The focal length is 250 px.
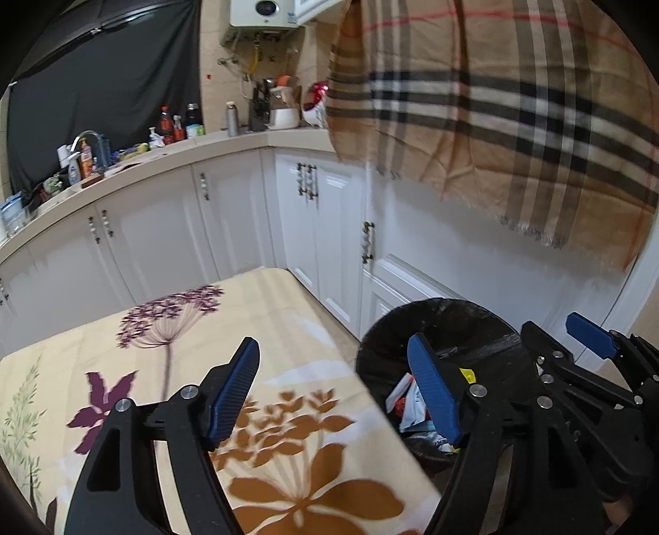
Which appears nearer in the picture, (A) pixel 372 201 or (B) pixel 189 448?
(B) pixel 189 448

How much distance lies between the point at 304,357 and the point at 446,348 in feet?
1.000

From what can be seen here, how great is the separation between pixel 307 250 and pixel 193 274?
0.534m

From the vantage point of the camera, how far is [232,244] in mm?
1070

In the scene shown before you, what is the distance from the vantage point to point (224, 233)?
40.18 inches

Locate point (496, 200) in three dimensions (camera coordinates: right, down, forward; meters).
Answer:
(0.226, -0.105, 0.286)

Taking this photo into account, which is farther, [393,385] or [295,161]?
[295,161]

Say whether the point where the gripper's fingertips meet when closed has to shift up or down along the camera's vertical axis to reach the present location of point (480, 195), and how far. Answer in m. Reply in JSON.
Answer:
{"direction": "up", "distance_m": 0.149}

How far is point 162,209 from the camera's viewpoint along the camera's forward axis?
80.0 cm

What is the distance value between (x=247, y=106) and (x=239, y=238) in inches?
33.19

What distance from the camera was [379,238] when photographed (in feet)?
2.019

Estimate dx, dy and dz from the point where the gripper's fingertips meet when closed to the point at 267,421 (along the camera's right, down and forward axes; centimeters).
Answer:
(-5.3, 8.3, 4.5)

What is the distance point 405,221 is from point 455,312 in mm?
232

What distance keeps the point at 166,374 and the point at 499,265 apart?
0.499 meters

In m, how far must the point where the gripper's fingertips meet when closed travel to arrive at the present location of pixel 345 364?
0.104

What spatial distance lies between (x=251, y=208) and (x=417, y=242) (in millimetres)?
778

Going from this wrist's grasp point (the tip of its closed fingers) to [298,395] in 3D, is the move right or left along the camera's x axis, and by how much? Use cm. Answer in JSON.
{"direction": "left", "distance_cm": 2.9}

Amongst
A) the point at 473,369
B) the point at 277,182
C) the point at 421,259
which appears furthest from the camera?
the point at 277,182

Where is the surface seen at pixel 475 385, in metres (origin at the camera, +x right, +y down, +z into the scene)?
(0.051, 0.039, 0.074)

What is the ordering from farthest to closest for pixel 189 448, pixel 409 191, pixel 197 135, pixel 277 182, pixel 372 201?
1. pixel 197 135
2. pixel 277 182
3. pixel 372 201
4. pixel 409 191
5. pixel 189 448

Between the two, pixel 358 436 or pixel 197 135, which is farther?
pixel 197 135

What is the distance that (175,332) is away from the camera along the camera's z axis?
0.833 feet

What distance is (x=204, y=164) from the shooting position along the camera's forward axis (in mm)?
822

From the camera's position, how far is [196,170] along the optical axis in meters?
0.812

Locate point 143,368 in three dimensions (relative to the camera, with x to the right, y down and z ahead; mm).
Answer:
(-211, 103, 207)

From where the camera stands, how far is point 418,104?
31.9cm

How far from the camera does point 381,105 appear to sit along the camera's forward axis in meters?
0.380
